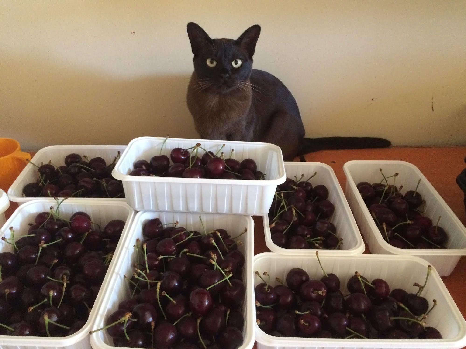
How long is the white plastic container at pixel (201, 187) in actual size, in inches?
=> Probably 9.1 in.
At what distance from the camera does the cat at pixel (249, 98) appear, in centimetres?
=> Roughly 68.2 cm from the viewpoint.
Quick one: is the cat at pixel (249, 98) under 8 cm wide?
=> No
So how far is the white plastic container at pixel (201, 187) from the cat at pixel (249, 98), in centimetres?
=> Just about 19.7 cm.
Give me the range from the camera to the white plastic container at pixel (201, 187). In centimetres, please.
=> Its depth is about 55.8 cm.
